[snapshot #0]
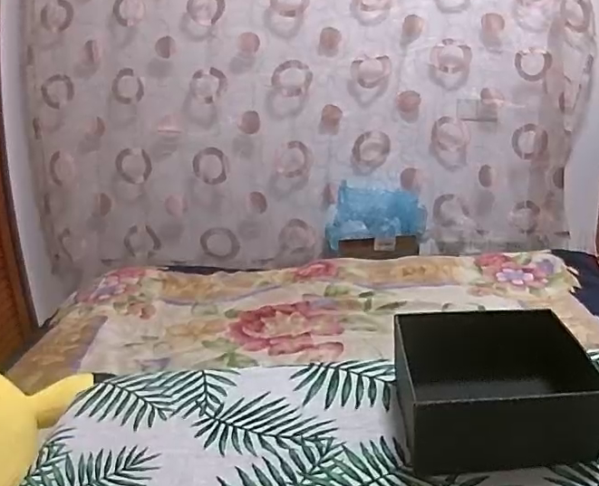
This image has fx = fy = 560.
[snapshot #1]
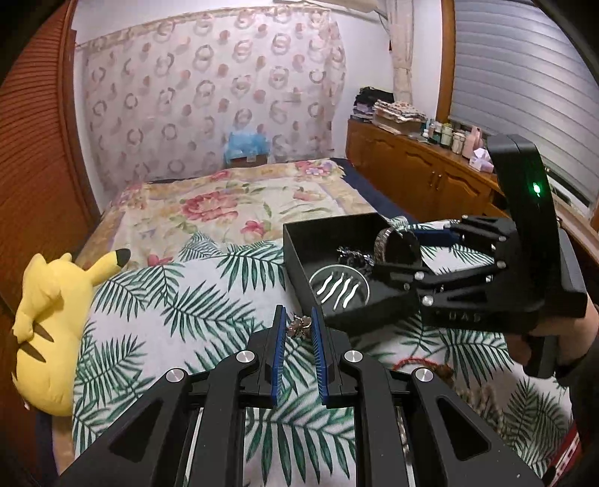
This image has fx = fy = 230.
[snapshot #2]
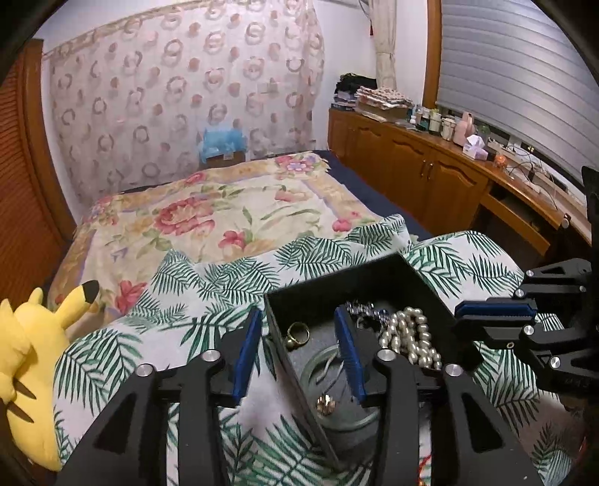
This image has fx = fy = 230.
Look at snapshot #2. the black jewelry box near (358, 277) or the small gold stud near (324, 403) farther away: the black jewelry box
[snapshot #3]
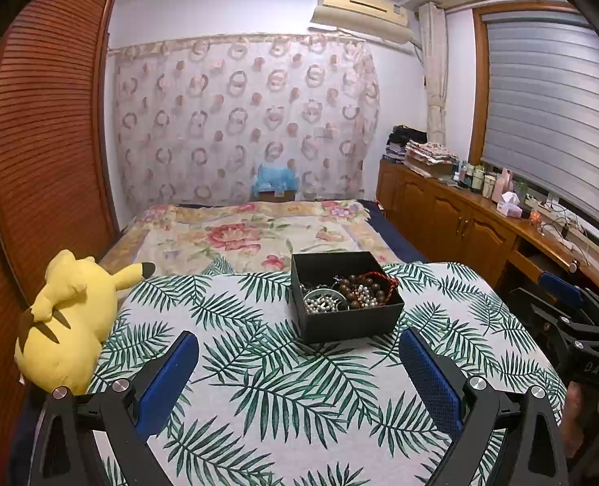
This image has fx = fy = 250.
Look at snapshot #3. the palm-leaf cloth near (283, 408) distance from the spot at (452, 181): 1.8 meters
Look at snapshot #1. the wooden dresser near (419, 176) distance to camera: 1.3 meters
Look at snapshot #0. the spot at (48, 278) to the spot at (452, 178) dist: 1.8 meters
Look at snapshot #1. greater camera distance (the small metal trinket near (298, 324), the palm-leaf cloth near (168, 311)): the palm-leaf cloth
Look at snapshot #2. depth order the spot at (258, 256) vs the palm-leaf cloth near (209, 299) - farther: the spot at (258, 256)
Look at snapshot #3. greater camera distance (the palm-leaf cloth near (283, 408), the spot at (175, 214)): the spot at (175, 214)
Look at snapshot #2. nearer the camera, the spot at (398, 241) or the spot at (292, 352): the spot at (292, 352)
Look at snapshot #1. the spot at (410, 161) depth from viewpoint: 1.4 meters
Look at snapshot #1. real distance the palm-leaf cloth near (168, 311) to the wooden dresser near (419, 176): 1.6 meters
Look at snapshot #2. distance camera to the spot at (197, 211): 0.9 meters
